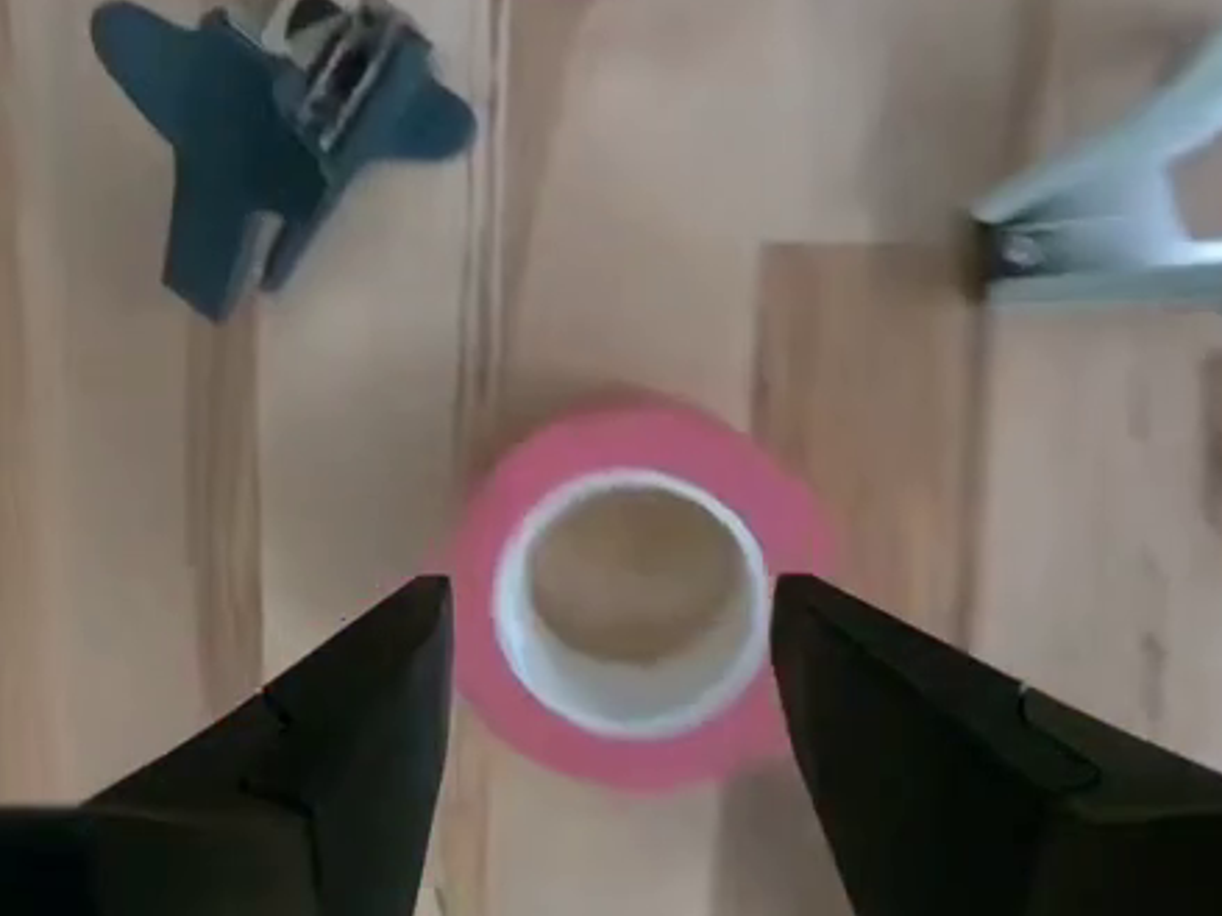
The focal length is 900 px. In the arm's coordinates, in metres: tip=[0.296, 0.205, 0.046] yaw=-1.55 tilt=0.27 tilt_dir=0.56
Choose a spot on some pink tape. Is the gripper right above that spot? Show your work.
Pink tape: at (636, 588)
Spot straight below the gripper: (641, 517)
Gap right in the image ≈ -0.001 m
Gap up in the image ≈ -0.013 m
Image right, in the arm's axes = (cos(yaw), sin(yaw)) = (cos(-1.55), sin(-1.55)) = (0.021, -1.000)
Image up, in the arm's axes = (-sin(yaw), cos(yaw)) = (1.000, 0.021)
Move = gap right * image right + gap up * image up = -0.001 * (0.021, -1.000) + (-0.013) * (1.000, 0.021) = (-0.013, 0.001) m
New position = tip + move = (0.296, 0.205) + (-0.013, 0.001) = (0.283, 0.206) m
Distance to move = sqrt((-0.013)^2 + 0.001^2) = 0.013 m
Lined up (within 0.02 m)? 0.013 < 0.02, so yes
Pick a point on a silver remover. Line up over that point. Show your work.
Silver remover: at (1109, 201)
Spot straight below the gripper: (641, 517)
Gap right in the image ≈ 0.070 m
Gap up in the image ≈ 0.054 m
Image right, in the arm's axes = (cos(yaw), sin(yaw)) = (cos(-1.55), sin(-1.55)) = (0.021, -1.000)
Image up, in the arm's axes = (-sin(yaw), cos(yaw)) = (1.000, 0.021)
Move = gap right * image right + gap up * image up = 0.070 * (0.021, -1.000) + 0.054 * (1.000, 0.021) = (0.055, -0.069) m
New position = tip + move = (0.296, 0.205) + (0.055, -0.069) = (0.351, 0.136) m
Distance to move = sqrt(0.055^2 + (-0.069)^2) = 0.088 m
Already lined up (within 0.02 m)? 0.088 >= 0.02, so no
